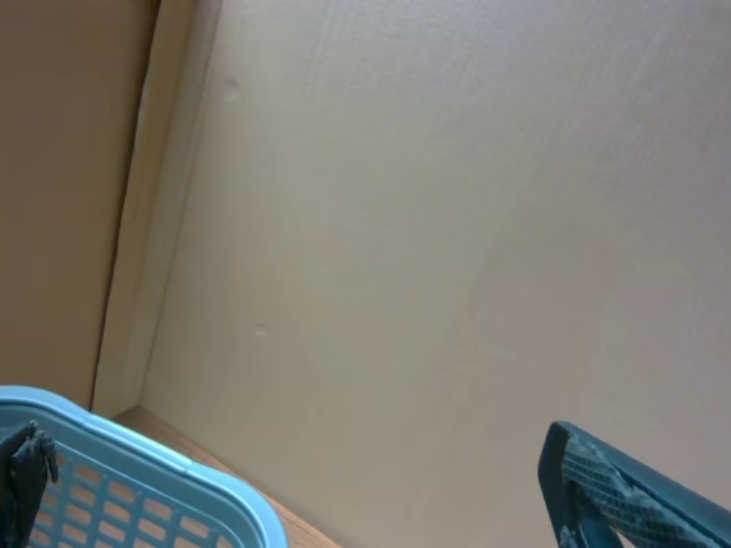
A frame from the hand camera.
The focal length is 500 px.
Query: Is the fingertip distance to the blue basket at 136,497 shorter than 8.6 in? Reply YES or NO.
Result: NO.
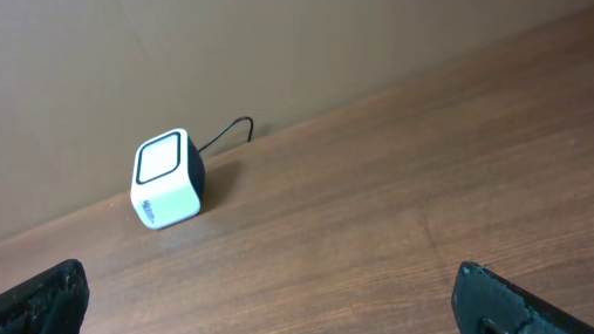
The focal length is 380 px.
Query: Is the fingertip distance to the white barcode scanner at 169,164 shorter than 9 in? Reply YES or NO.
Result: NO.
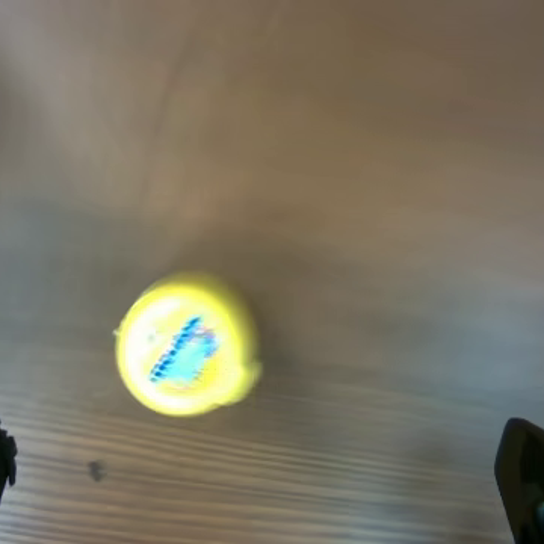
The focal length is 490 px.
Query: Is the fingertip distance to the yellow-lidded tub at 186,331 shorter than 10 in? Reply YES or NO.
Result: YES.
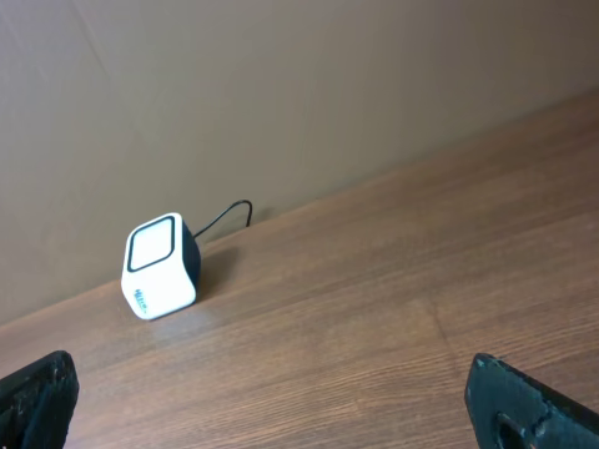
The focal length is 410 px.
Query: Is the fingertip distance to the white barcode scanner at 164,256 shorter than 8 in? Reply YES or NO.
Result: NO.
